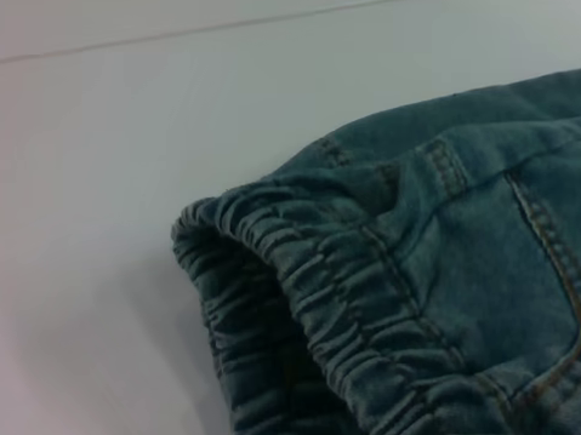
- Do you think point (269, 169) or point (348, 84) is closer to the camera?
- Point (269, 169).
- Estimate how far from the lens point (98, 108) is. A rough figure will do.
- 0.37 meters.
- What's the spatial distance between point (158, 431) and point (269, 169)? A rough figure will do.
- 0.14 meters.
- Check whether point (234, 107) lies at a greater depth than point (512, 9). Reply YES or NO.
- NO.
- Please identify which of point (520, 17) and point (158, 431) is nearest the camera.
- Point (158, 431).
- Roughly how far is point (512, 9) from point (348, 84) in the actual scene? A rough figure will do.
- 0.17 meters.
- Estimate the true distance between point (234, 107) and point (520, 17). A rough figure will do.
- 0.23 meters.
